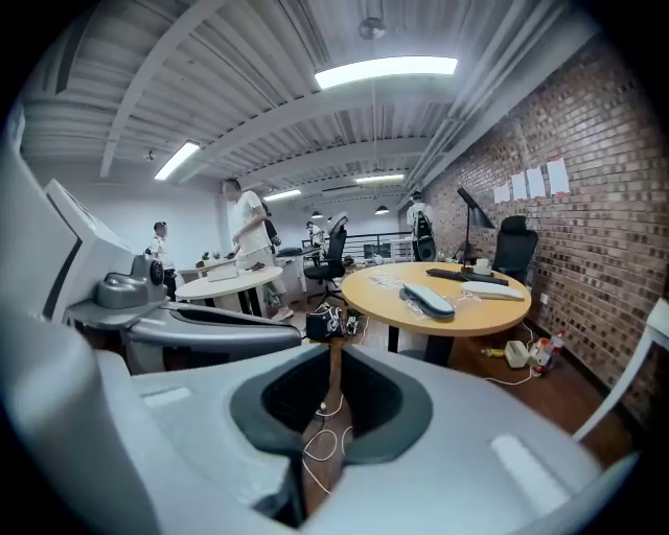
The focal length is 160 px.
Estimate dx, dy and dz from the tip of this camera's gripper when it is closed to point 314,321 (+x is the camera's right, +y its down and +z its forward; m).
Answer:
(-0.208, 0.467, 1.382)

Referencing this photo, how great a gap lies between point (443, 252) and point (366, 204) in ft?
9.74

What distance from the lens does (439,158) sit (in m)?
2.82

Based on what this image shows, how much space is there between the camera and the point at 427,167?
322.7 cm

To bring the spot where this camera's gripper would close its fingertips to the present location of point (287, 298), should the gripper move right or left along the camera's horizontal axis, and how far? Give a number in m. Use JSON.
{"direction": "left", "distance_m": 0.879}

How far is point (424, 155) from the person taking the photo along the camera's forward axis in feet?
8.41

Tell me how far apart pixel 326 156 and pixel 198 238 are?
3628 millimetres

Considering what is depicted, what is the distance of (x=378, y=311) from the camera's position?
519mm

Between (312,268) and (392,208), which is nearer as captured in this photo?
(312,268)

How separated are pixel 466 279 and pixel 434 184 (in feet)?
13.35

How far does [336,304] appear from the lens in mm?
2316

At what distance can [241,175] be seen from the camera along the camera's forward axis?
3606mm

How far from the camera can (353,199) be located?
5.16 meters

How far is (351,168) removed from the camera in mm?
4152

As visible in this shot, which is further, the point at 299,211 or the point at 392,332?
the point at 299,211

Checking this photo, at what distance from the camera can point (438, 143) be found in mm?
2144

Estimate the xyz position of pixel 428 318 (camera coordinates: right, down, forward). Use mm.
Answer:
(280, 153, 431)

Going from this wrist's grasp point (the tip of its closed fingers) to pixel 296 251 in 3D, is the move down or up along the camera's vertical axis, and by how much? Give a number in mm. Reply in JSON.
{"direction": "up", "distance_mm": 367}

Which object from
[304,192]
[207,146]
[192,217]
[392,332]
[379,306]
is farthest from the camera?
[304,192]

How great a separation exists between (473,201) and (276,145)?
3495mm

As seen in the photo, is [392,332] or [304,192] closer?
[392,332]

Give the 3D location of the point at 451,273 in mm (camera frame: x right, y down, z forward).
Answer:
(618, 28, 743)

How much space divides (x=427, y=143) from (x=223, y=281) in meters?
4.11

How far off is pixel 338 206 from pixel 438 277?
16.467ft

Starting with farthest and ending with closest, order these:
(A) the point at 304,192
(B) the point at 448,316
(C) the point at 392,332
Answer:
(A) the point at 304,192 → (C) the point at 392,332 → (B) the point at 448,316

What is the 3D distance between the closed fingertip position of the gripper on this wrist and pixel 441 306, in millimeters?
462

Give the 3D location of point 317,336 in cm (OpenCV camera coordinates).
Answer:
(-18.8, 68.8, 149.7)
